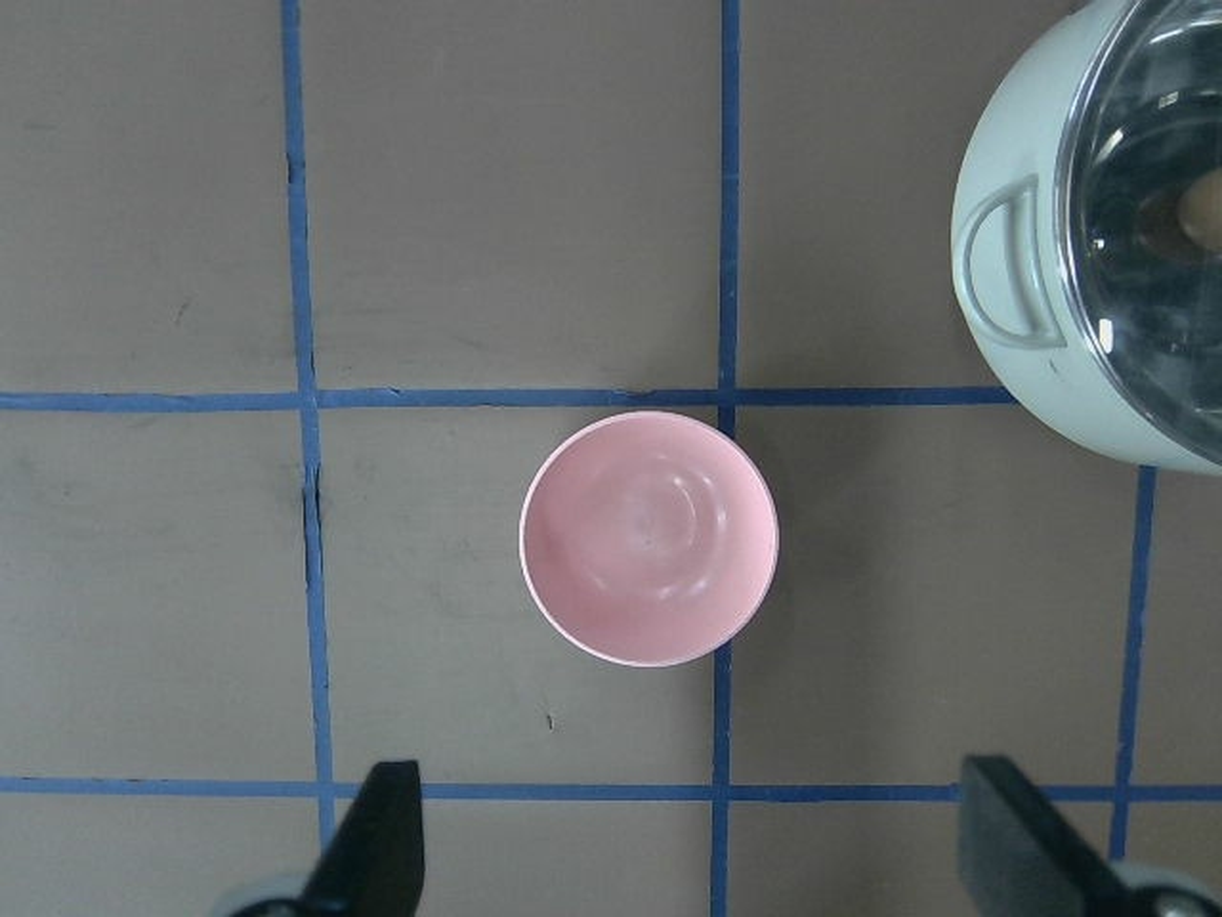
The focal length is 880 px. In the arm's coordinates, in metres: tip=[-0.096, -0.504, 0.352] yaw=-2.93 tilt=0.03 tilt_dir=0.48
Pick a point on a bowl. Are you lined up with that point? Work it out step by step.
Bowl: pixel (646, 533)
Where the gripper would land: (656, 493)
Offset right in the image ~ -0.006 m
Offset up in the image ~ -0.023 m
Image right, in the arm's axes = (cos(yaw), sin(yaw)) = (cos(-2.93), sin(-2.93)) = (-0.978, -0.210)
Image up, in the arm's axes = (-sin(yaw), cos(yaw)) = (0.210, -0.978)
Move = offset right * image right + offset up * image up = -0.006 * (-0.978, -0.210) + (-0.023) * (0.210, -0.978) = (0.001, 0.024) m
Goal = tip + move = (-0.096, -0.504) + (0.001, 0.024) = (-0.095, -0.480) m
Distance to move = sqrt(0.001**2 + 0.024**2) = 0.024 m
Lined up (within 0.02 m)? 0.024 >= 0.02, so no
